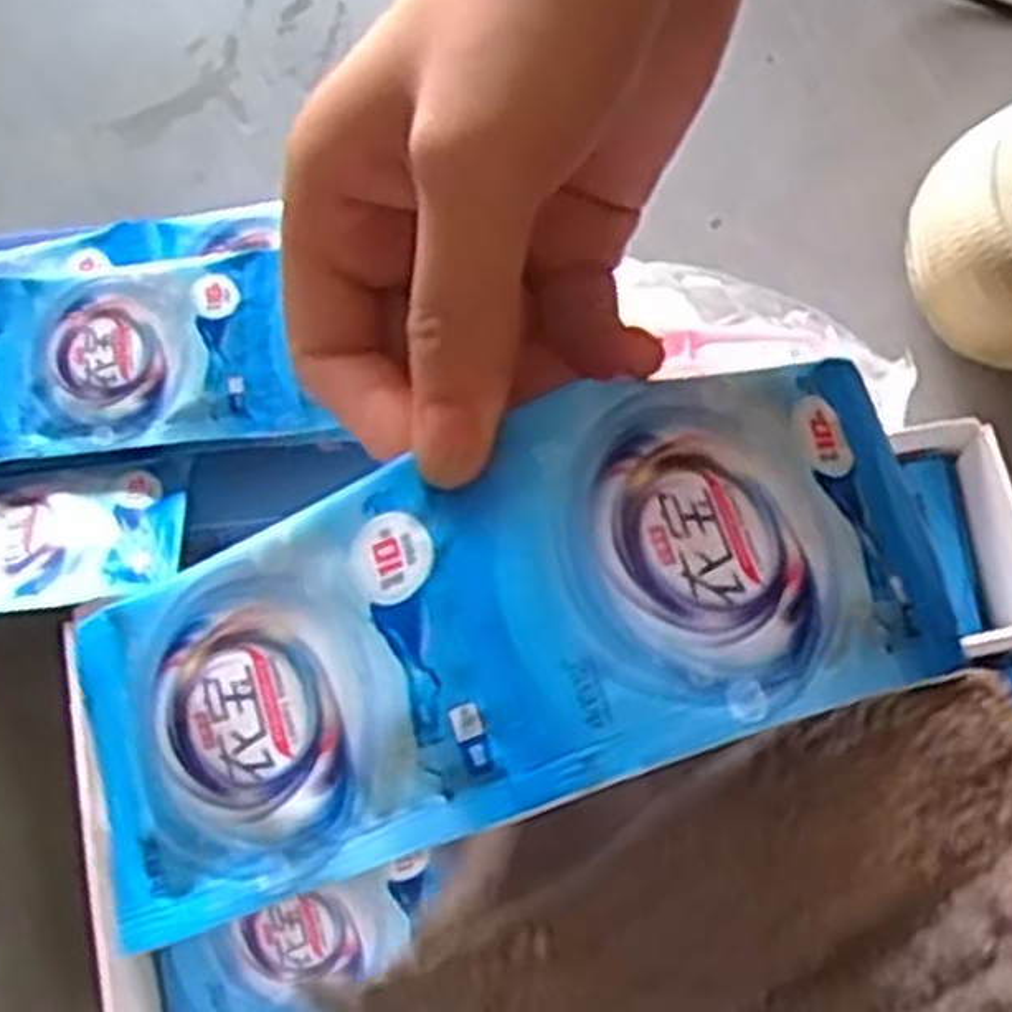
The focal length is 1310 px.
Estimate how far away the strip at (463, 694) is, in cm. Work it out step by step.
Endpoints: (98, 756), (901, 481)
Real size ≈ 15.2 cm
Size in pixels = √((901 - 98)² + (756 - 481)²) = 849 px
Depth = focal length · real size / size in pixels = 1310 · 15.2 / 849 = 23.5 cm
